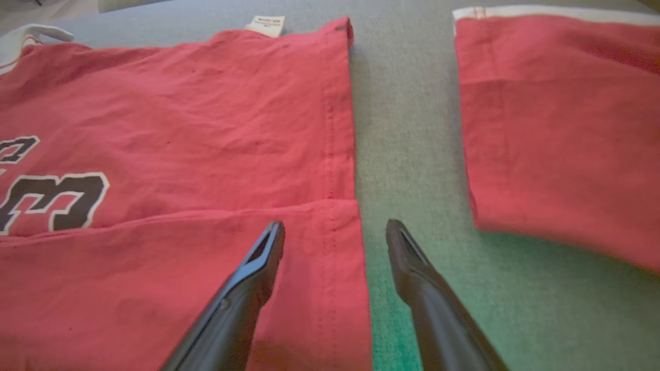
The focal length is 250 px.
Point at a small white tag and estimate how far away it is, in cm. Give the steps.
Position in the image: (266, 24)
Edges: (245, 26), (283, 26)
Size in pixels = 283 − 245 = 38 px
True size ≈ 3.2 cm
Distance from the camera = focal length × true size ÷ size in pixels = 250 × 3.2 ÷ 38 = 21.1 cm
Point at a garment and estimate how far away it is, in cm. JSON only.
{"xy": [179, 145], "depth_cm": 14.8}
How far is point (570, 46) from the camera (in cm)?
11.3
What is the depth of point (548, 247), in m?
0.123
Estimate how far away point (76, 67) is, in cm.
18.6
